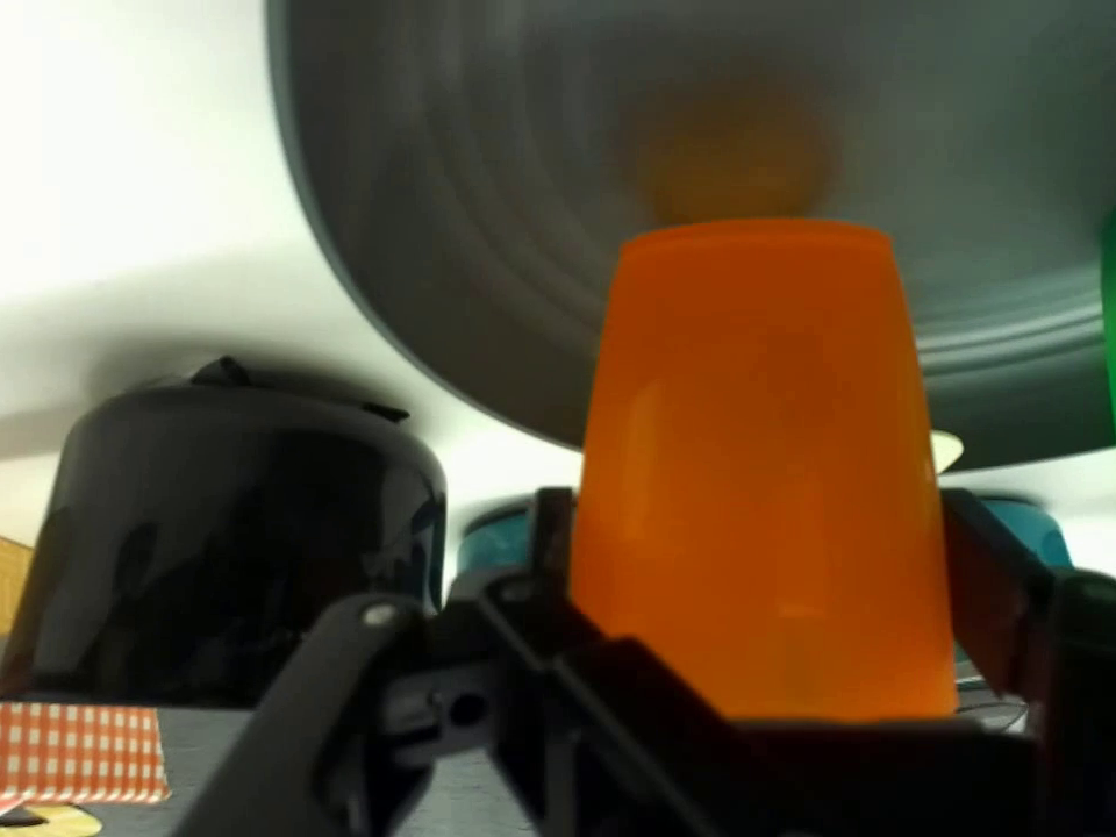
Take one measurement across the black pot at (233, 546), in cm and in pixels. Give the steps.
Actual span ≈ 9.1 cm
Edge pixels: (214, 707), (227, 357)
Span in pixels = √((227 - 214)² + (707 - 357)²) = 350 px
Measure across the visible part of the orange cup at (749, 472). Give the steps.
Actual span ≈ 5.9 cm
Edge pixels: (582, 481), (933, 464)
Span in pixels = √((933 - 582)² + (481 - 464)²) = 351 px
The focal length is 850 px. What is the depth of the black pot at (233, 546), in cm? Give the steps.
Depth = focal length · actual span / span in pixels = 850 · 9.1 / 350 = 22.1 cm
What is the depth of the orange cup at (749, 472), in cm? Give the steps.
Depth = focal length · actual span / span in pixels = 850 · 5.9 / 351 = 14.3 cm
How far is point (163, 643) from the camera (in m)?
0.20
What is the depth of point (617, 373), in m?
0.15
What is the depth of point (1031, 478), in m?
0.37
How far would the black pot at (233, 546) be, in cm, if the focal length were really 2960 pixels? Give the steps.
Depth = focal length · actual span / span in pixels = 2960 · 9.1 / 350 = 77.0 cm
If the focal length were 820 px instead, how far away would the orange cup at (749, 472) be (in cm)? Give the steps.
Depth = focal length · actual span / span in pixels = 820 · 5.9 / 351 = 13.8 cm
